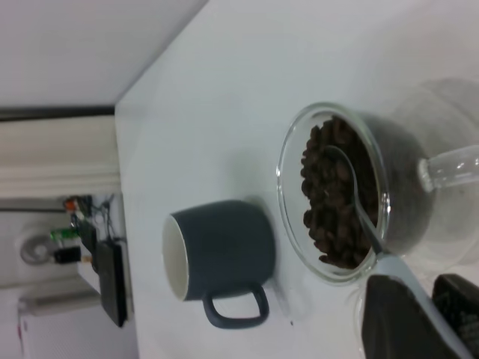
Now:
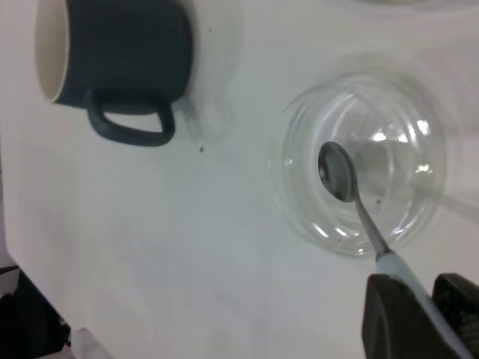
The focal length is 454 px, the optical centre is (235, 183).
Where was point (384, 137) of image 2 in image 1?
hidden
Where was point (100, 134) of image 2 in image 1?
[213, 324]
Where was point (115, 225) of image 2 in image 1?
out of view
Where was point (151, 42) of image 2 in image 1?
[245, 249]
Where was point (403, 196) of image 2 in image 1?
out of view
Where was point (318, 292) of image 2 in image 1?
out of view
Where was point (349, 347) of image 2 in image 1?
out of view
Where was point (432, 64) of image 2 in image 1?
hidden
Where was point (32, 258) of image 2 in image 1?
out of view
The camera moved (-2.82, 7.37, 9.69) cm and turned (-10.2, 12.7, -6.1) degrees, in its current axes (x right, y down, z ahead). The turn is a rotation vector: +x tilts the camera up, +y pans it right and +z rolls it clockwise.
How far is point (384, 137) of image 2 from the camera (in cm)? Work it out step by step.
Same point in image 1: hidden, so can't triangulate
Depth ≈ 20.5 cm
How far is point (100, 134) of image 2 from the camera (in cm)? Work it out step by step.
Same point in image 1: (213, 324)
Lens distortion: small
With the camera's turn undone = (213, 324) rotated by (10.2, -12.7, 6.1) degrees = (101, 234)
Disparity in y = 234 - 134 = 100 px
Pixels from centre = 234 - 183 = 51 px
Depth = (focal length · move down - pixels from centre · move ahead) / disparity = (454 · 7.37 - 51 · 9.69) / 100 = (3345.98 - 494.19) / 100 = 2851.79 / 100 = 28.5 cm
